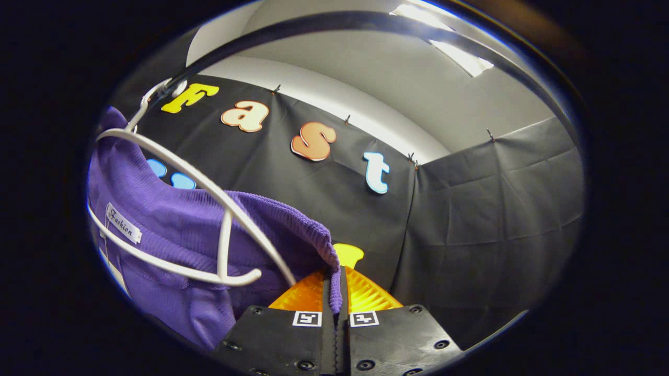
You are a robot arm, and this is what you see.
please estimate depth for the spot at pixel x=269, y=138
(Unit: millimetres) Somewhere near 669 millimetres.
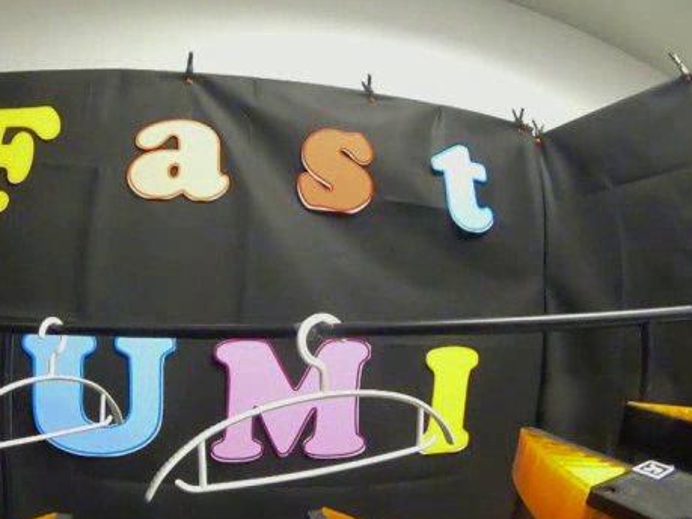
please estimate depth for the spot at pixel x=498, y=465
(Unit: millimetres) Somewhere near 1241 millimetres.
